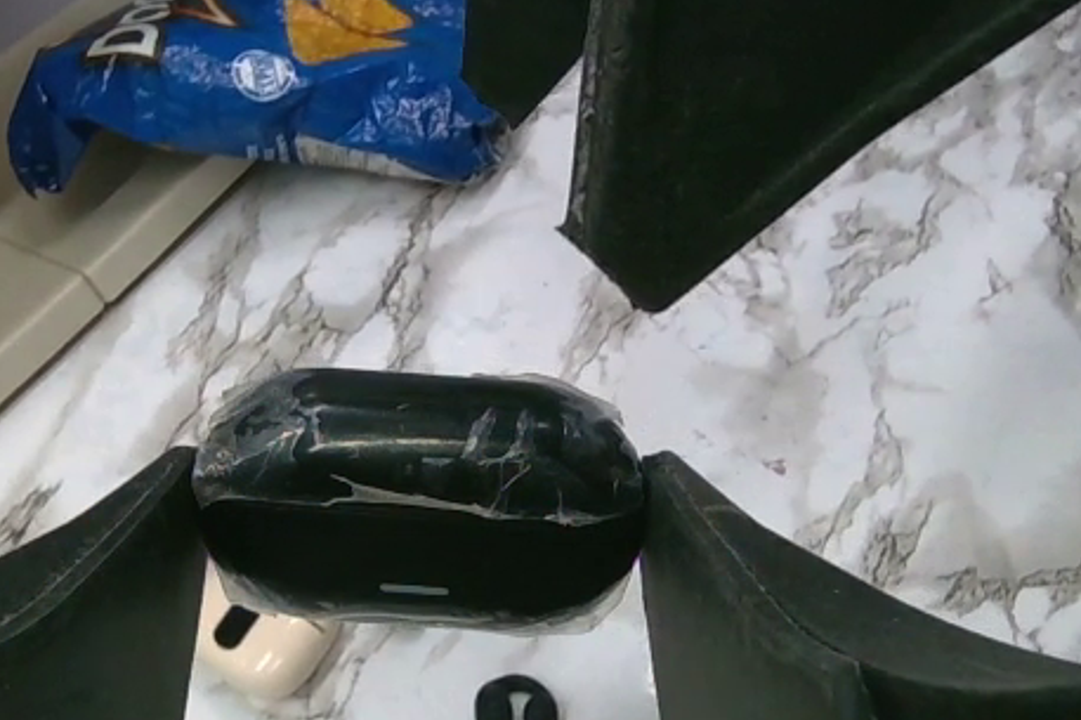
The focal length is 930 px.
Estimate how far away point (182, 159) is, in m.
0.499
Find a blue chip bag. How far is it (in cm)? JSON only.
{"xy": [303, 55], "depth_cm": 45.4}
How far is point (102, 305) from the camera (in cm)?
46.4
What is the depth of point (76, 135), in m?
0.440
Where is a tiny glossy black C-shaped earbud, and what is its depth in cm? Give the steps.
Pixel: (492, 704)
Edge pixels: (475, 708), (558, 708)
Size in the image = 558 - 475 = 83 px
Real size ~ 2.7 cm
Distance = focal length * real size / size in the image = 930 * 2.7 / 83 = 30.3 cm
